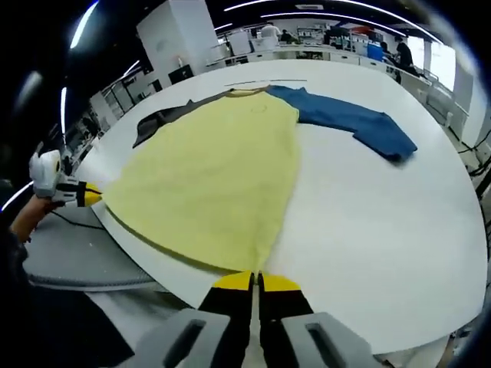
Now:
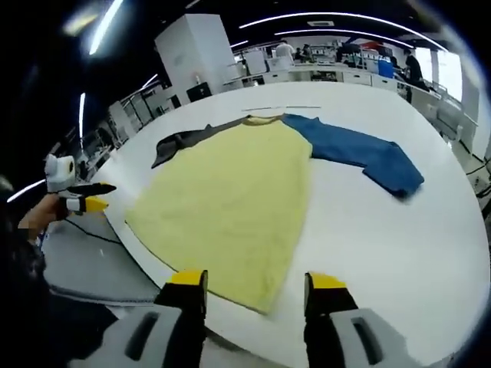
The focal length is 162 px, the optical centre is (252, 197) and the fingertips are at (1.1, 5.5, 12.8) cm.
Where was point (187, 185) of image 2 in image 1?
[168, 157]
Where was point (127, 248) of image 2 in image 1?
[110, 232]
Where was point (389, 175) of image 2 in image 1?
[381, 140]
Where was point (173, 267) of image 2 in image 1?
[153, 242]
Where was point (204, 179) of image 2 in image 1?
[186, 150]
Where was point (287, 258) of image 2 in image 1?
[277, 220]
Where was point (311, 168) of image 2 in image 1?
[299, 132]
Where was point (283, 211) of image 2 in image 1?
[271, 174]
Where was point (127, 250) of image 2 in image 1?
[110, 234]
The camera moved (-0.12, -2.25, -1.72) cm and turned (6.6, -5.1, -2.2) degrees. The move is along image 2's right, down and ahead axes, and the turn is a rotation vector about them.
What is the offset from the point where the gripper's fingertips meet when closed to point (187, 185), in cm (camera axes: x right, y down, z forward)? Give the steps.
Same point in image 1: (168, 157)
Lens distortion: too large to triangulate
Depth: about 29.3 cm
Right of the camera: about -12.4 cm
Down from the camera: about -2.3 cm
Offset = (right, down, depth) - fingertips = (-12.4, -2.3, 29.3) - (1.1, 5.5, 12.8) = (-13.5, -7.8, 16.5) cm
Between the fingers? no
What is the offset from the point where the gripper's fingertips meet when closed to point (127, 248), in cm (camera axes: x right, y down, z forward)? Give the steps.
Same point in image 1: (110, 232)
Lens distortion: too large to triangulate
Depth: about 22.4 cm
Right of the camera: about -23.2 cm
Down from the camera: about 9.6 cm
Offset = (right, down, depth) - fingertips = (-23.2, 9.6, 22.4) - (1.1, 5.5, 12.8) = (-24.3, 4.1, 9.6) cm
Between the fingers? no
